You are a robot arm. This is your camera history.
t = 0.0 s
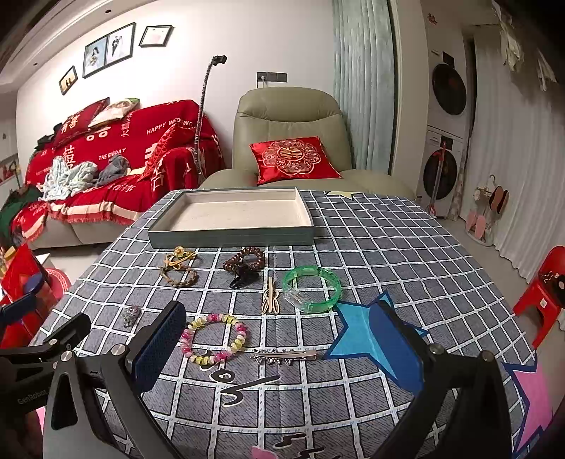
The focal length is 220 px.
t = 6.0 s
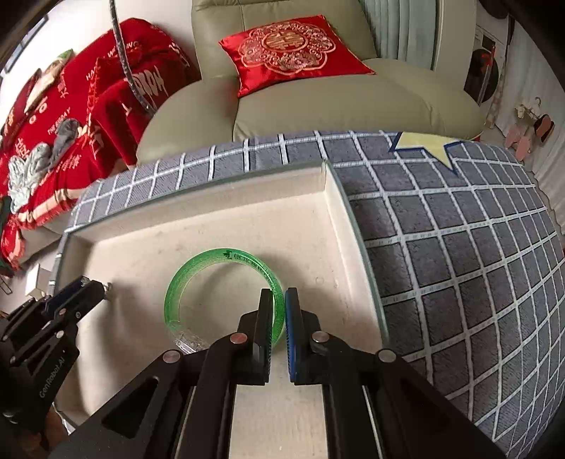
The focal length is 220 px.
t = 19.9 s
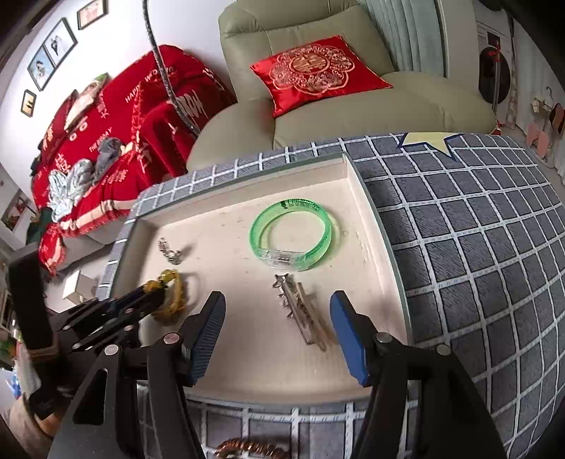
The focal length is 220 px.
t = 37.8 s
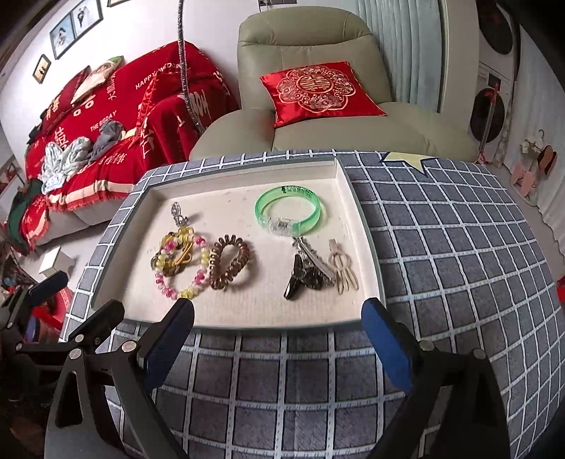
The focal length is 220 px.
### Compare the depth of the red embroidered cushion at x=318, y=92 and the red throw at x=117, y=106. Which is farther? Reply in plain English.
Of the red embroidered cushion at x=318, y=92 and the red throw at x=117, y=106, the more remote from the camera is the red throw.

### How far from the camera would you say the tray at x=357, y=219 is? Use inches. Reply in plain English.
From where the picture was taken, the tray at x=357, y=219 is about 8.3 in away.

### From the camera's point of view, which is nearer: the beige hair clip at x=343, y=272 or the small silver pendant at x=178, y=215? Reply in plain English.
Between the beige hair clip at x=343, y=272 and the small silver pendant at x=178, y=215, the one that comes first in depth is the beige hair clip.

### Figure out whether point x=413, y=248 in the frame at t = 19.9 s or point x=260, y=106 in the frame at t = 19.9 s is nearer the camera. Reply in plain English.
Of point x=413, y=248 in the frame at t = 19.9 s and point x=260, y=106 in the frame at t = 19.9 s, the one nearer the lens is point x=413, y=248 in the frame at t = 19.9 s.

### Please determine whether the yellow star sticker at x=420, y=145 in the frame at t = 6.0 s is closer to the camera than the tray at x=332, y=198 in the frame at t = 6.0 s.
No.

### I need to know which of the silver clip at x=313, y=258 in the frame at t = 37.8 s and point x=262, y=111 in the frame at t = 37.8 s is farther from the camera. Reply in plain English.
Of the silver clip at x=313, y=258 in the frame at t = 37.8 s and point x=262, y=111 in the frame at t = 37.8 s, the one farther from the camera is point x=262, y=111 in the frame at t = 37.8 s.

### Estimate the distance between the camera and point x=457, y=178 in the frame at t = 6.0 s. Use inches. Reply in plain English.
Point x=457, y=178 in the frame at t = 6.0 s has a depth from the camera of 6.5 in.

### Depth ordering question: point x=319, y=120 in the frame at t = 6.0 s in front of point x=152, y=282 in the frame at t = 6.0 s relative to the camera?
No.

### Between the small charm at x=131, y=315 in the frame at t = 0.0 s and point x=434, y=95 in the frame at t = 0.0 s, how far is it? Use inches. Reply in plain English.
The distance from point x=434, y=95 in the frame at t = 0.0 s to the small charm at x=131, y=315 in the frame at t = 0.0 s is 87.9 in.

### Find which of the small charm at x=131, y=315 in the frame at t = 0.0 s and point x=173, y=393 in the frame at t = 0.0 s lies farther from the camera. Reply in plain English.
Of the two, the small charm at x=131, y=315 in the frame at t = 0.0 s and point x=173, y=393 in the frame at t = 0.0 s, the farther is the small charm at x=131, y=315 in the frame at t = 0.0 s.

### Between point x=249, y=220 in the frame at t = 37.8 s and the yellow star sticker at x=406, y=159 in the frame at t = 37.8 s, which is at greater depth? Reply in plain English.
Seen from the camera, of point x=249, y=220 in the frame at t = 37.8 s and the yellow star sticker at x=406, y=159 in the frame at t = 37.8 s the further one is the yellow star sticker at x=406, y=159 in the frame at t = 37.8 s.

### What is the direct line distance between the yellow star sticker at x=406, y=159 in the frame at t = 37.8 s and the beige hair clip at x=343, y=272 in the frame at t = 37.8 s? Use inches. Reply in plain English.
The beige hair clip at x=343, y=272 in the frame at t = 37.8 s lies at a distance from the yellow star sticker at x=406, y=159 in the frame at t = 37.8 s of about 10.3 in.

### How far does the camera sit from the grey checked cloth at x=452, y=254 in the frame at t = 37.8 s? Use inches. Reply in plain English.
The picture puts the grey checked cloth at x=452, y=254 in the frame at t = 37.8 s at a depth of 7.4 in.

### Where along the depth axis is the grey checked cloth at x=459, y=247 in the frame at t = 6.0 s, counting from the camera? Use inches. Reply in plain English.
Relative to the camera, the grey checked cloth at x=459, y=247 in the frame at t = 6.0 s sits at a depth of 5.3 in.

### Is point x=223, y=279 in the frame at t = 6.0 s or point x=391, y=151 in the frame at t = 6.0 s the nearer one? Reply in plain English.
Depth-wise, of point x=223, y=279 in the frame at t = 6.0 s and point x=391, y=151 in the frame at t = 6.0 s, the nearer is point x=223, y=279 in the frame at t = 6.0 s.

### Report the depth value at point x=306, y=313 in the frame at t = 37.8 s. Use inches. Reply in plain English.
Point x=306, y=313 in the frame at t = 37.8 s is at a depth of 7.0 in.

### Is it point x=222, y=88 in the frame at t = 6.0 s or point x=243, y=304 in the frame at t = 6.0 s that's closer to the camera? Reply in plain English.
When point x=222, y=88 in the frame at t = 6.0 s and point x=243, y=304 in the frame at t = 6.0 s are compared by distance to the camera, the closer is point x=243, y=304 in the frame at t = 6.0 s.

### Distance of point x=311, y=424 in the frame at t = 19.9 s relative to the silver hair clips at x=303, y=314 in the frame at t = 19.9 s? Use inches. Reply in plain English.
The silver hair clips at x=303, y=314 in the frame at t = 19.9 s and point x=311, y=424 in the frame at t = 19.9 s are 3.4 in apart.

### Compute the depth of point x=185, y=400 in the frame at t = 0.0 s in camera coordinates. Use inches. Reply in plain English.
Relative to the camera, point x=185, y=400 in the frame at t = 0.0 s sits at a depth of 5.7 in.

